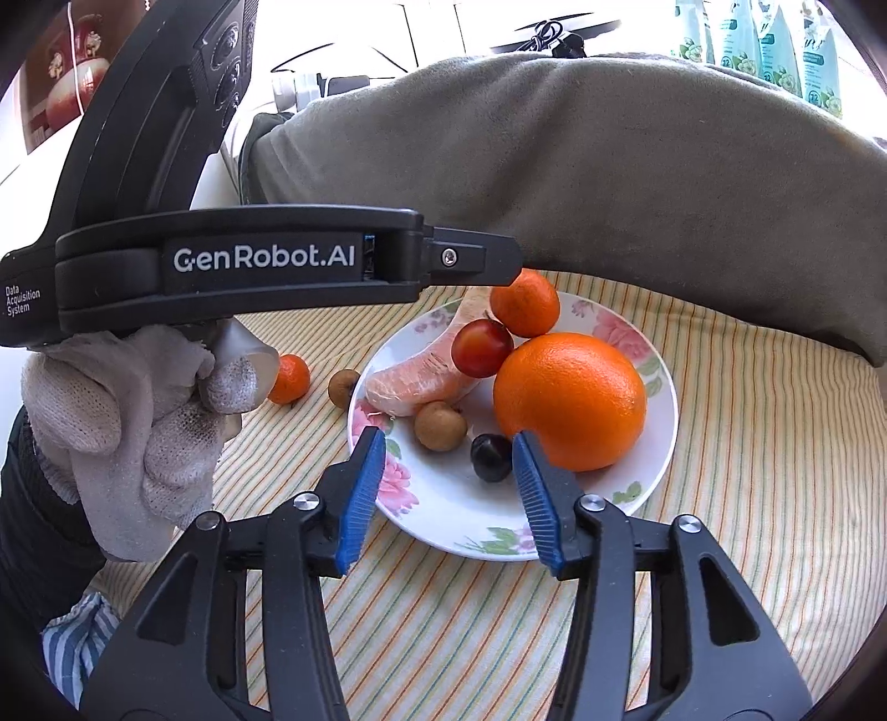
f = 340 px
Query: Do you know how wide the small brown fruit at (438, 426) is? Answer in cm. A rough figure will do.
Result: roughly 3 cm
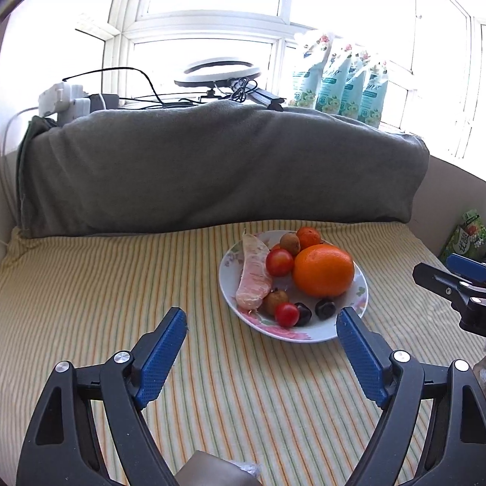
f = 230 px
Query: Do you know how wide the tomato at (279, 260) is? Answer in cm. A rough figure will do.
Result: roughly 3 cm
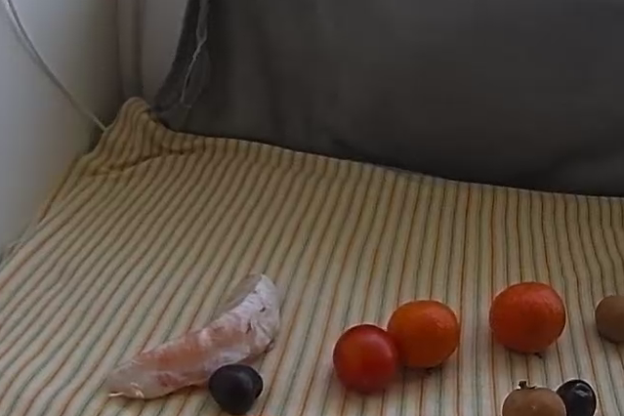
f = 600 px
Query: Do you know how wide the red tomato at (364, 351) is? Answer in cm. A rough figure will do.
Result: roughly 3 cm
